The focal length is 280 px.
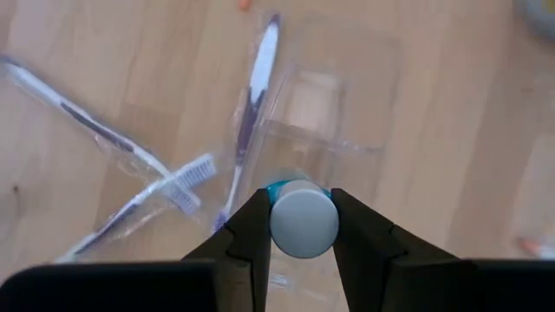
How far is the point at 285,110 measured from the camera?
216mm

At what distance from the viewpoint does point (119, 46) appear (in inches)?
8.31

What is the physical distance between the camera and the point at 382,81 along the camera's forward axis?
0.218 metres

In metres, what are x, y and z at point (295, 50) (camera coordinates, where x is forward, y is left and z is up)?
(0.215, -0.014, 0.079)

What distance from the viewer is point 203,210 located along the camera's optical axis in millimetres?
215

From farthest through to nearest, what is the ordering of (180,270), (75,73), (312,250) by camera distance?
(75,73)
(312,250)
(180,270)

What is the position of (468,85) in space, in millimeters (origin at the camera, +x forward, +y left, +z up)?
(220, -152, 54)

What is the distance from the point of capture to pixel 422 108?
21.9 cm

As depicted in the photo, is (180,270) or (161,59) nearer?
(180,270)

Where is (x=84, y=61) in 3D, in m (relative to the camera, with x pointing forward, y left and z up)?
(0.211, 0.145, 0.070)

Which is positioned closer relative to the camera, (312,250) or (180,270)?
(180,270)

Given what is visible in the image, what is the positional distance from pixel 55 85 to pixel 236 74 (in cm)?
13.6

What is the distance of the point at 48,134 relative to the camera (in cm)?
21.1

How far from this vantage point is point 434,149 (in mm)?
221

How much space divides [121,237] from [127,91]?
0.367ft

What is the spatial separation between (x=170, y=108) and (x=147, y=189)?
63mm

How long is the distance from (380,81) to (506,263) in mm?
202

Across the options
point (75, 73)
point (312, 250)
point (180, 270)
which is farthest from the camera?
point (75, 73)

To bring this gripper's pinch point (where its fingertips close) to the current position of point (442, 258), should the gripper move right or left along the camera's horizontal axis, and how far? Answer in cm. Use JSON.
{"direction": "right", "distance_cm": 2.4}

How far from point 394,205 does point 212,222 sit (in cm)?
14.3

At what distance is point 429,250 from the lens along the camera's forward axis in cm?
6.2

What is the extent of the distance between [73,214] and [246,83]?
0.166 metres

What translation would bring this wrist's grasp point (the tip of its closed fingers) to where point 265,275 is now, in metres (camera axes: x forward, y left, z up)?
(-0.026, 0.014, -0.017)

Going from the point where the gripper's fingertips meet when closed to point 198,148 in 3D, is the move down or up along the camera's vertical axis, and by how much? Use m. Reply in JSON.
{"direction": "up", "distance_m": 0.022}

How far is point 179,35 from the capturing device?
0.696 feet

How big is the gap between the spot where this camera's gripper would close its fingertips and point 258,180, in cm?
11.0
